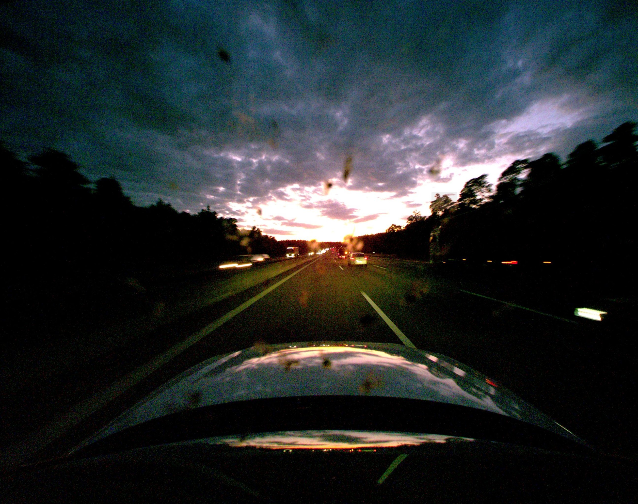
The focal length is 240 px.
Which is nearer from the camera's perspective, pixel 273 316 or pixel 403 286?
pixel 273 316

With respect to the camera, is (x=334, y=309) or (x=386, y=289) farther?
(x=386, y=289)

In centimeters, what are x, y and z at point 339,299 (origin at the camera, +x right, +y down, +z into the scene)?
(52, 153, 758)

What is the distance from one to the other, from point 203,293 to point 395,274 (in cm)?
1159

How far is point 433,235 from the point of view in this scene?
20779 millimetres

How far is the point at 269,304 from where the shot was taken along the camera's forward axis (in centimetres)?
713

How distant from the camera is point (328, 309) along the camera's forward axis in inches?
247

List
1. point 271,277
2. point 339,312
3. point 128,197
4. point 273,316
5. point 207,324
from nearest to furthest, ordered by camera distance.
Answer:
point 207,324 < point 273,316 < point 339,312 < point 271,277 < point 128,197

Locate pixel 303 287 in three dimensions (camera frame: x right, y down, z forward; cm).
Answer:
(-88, 157, 1027)

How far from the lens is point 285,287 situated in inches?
410

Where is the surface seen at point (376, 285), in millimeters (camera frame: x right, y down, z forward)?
(2327, 1526, 10485)

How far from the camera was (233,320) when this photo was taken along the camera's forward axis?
5.38 m

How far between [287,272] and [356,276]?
19.7 feet

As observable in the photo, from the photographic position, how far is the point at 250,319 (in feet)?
18.0

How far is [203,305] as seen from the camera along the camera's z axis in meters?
6.61

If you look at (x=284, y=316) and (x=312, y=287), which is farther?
(x=312, y=287)

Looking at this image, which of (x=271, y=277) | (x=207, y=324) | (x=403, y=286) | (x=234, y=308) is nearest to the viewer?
(x=207, y=324)

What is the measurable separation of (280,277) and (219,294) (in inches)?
260

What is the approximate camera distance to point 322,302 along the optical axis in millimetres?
7241

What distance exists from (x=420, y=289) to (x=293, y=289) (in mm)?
5090

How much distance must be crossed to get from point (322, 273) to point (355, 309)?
1098 cm

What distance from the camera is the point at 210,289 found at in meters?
7.37

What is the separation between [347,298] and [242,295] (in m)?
3.74
